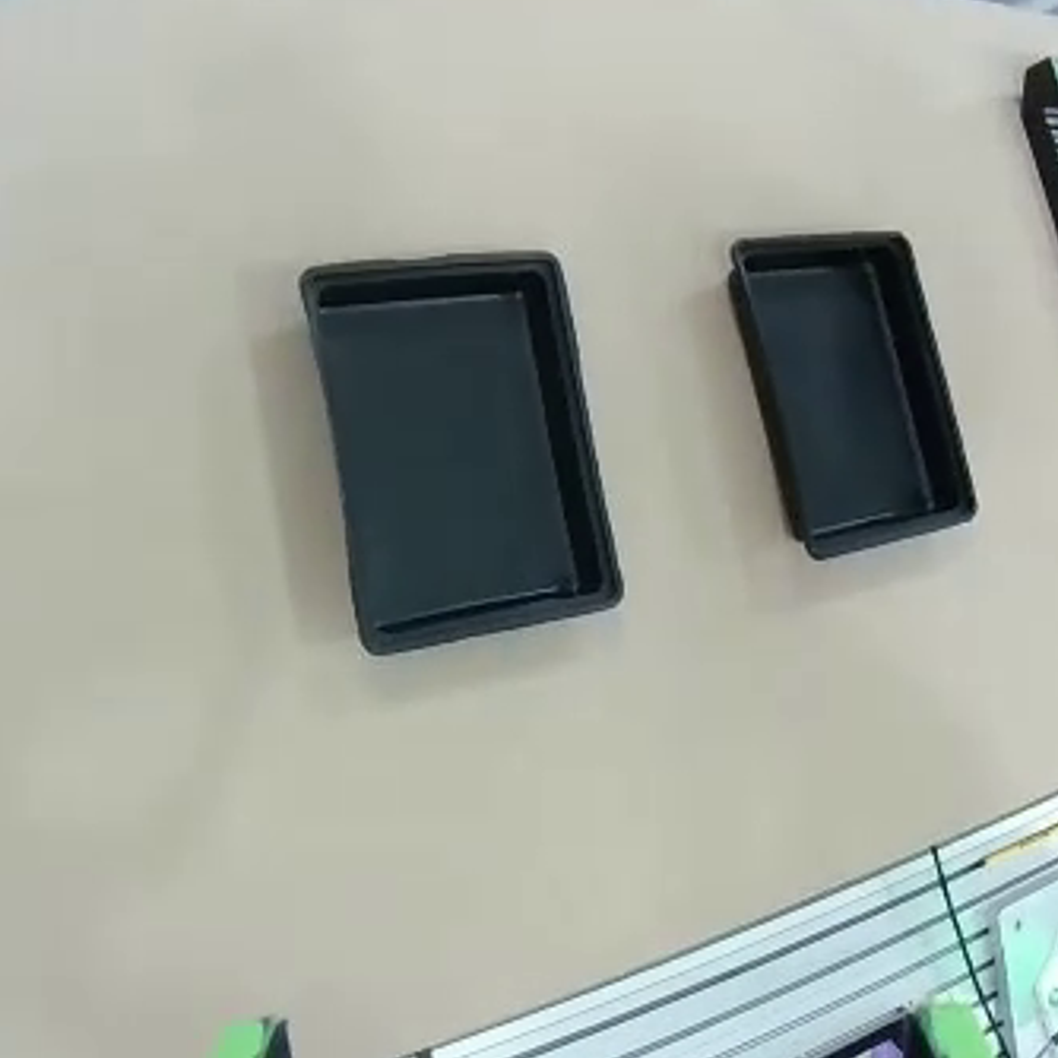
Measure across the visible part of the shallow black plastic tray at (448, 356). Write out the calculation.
Physical size ≈ 13.0 cm
Edge pixels: (338, 463), (587, 418)
Size in pixels = √((587 - 338)² + (463 - 418)²) = 253 px
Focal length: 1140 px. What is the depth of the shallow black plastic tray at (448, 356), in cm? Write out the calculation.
Distance from the camera = focal length × physical size / size in pixels = 1140 × 13.0 / 253 = 58.6 cm
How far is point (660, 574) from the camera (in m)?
0.628
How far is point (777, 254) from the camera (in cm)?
63.7
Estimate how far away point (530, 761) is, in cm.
59.5
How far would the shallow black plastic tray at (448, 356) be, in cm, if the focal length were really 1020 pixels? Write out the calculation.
Distance from the camera = focal length × physical size / size in pixels = 1020 × 13.0 / 253 = 52.4 cm
